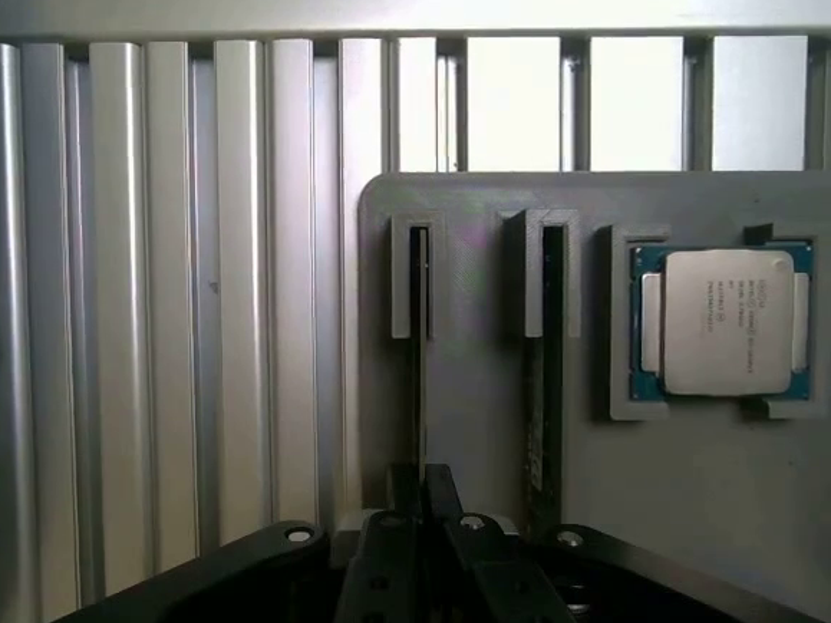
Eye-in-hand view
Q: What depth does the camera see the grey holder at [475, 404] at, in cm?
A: Approximately 18.0 centimetres.
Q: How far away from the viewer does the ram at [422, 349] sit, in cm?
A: It's 16.4 centimetres away.
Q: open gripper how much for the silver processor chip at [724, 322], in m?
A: About 0.038 metres, judging by the image.
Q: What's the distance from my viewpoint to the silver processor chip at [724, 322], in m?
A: 0.163 metres, roughly.
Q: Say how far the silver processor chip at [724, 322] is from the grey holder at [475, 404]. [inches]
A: They're about 3.0 inches apart.
